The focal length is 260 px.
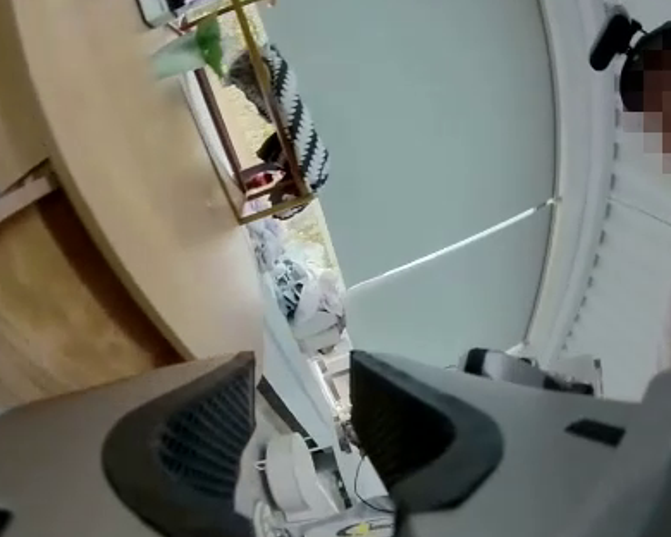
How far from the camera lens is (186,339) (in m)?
0.275

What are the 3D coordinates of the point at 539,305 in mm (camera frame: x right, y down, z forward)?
(2096, 437, 2390)

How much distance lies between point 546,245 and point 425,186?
1.508m

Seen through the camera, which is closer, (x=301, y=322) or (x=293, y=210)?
(x=293, y=210)

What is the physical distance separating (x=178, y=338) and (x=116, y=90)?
1.060 feet

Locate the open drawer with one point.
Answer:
[31,296]

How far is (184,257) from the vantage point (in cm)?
33.3

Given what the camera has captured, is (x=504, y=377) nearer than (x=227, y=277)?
Yes

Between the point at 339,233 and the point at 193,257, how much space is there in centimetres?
108.0

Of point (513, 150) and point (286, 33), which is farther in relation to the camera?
point (513, 150)

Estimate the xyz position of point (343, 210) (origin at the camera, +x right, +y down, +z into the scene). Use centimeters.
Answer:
(4.3, -30.1, 133.7)

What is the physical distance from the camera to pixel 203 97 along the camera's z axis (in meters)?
0.732

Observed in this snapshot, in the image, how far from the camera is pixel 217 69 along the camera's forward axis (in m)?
0.390

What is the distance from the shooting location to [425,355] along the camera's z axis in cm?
220.3

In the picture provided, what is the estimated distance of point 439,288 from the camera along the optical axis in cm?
183.3

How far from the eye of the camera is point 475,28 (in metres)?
0.997

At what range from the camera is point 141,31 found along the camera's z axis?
28.6 centimetres

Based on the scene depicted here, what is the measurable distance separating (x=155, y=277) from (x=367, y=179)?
119.7 centimetres
